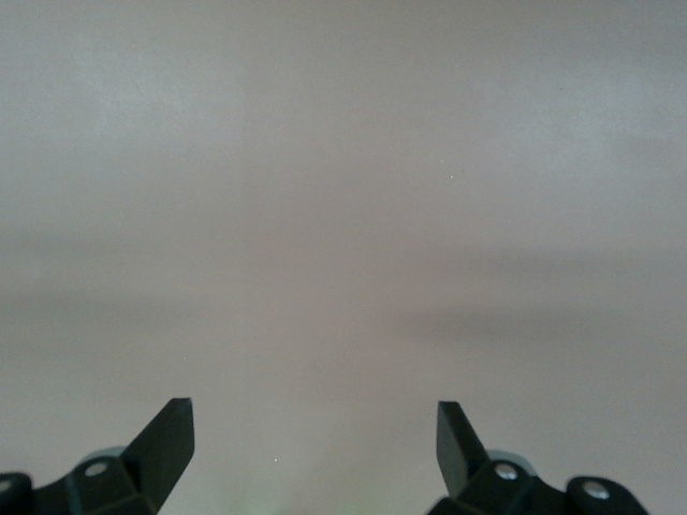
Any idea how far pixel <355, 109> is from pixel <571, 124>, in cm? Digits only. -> 26.6
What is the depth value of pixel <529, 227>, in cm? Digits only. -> 53.5
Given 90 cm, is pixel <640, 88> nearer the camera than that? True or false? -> true
